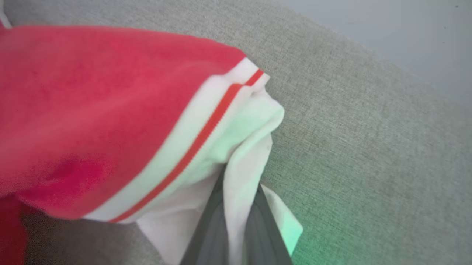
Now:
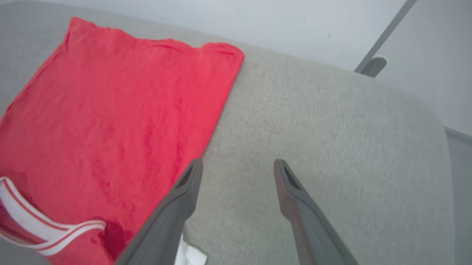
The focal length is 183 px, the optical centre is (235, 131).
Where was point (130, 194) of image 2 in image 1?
out of view
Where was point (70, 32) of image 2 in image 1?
out of view
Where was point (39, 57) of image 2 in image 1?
out of view
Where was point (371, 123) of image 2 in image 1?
out of view
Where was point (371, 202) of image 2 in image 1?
out of view
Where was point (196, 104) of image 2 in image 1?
out of view
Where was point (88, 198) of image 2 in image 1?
out of view
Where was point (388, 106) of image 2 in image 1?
out of view
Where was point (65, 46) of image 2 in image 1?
out of view
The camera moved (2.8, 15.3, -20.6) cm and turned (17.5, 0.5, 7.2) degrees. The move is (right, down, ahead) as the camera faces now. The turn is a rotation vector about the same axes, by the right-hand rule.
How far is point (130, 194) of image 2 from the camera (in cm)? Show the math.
In image 1: out of view, so can't triangulate
Depth ≈ 23.0 cm
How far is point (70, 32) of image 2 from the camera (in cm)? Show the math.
In image 1: out of view, so can't triangulate
Depth ≈ 35.6 cm
